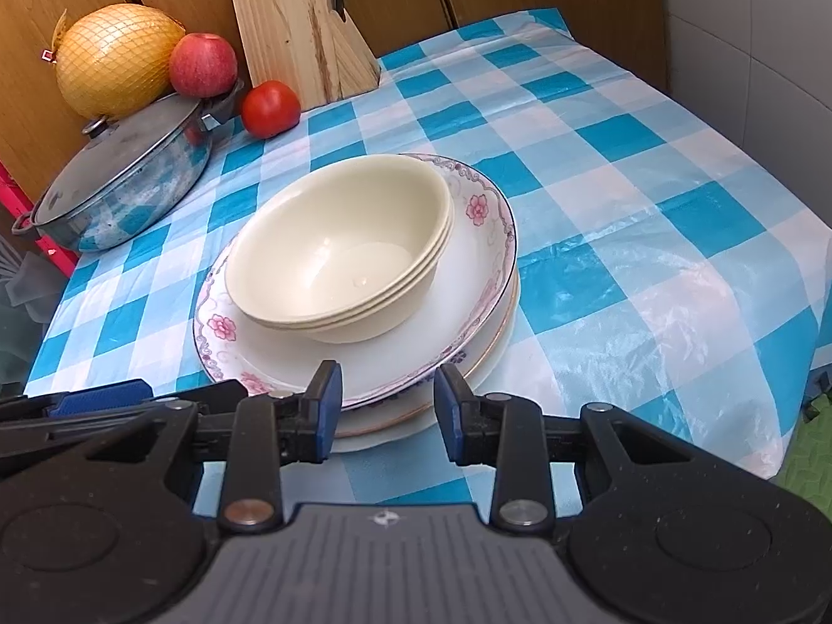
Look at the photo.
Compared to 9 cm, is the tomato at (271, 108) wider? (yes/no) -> no
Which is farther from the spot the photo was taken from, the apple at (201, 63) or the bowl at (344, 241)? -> the apple
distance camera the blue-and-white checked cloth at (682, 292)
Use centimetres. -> about 21.2 cm
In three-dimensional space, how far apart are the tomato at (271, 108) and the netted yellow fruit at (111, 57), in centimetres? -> about 19.9 cm
